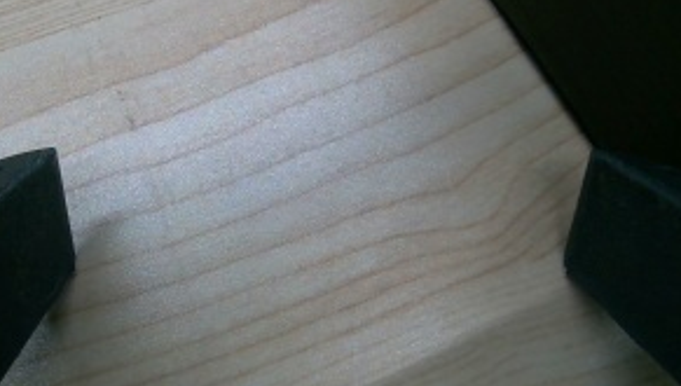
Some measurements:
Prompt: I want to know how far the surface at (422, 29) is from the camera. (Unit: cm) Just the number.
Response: 12.4

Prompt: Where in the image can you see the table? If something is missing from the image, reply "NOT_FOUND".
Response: (256, 136)

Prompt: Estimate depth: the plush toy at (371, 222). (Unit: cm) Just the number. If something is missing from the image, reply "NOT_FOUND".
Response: NOT_FOUND

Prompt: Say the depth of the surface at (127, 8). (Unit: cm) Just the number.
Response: 11.6

